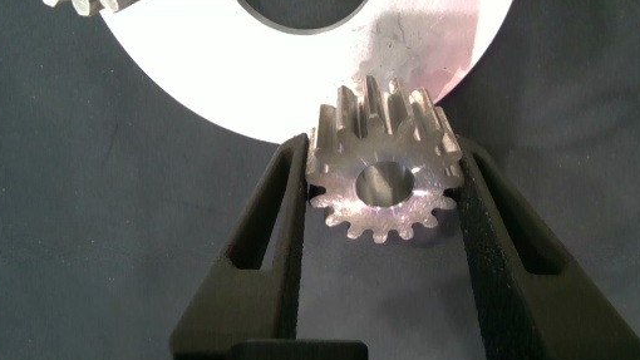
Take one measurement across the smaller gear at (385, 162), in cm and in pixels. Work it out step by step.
True size ≈ 4.7 cm
Edge pixels: (374, 240), (398, 82)
Size in the image = √((398 − 374)² + (240 − 82)²) = 160 px
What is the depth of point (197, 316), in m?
0.069
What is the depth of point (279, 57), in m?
0.143
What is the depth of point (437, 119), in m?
0.109
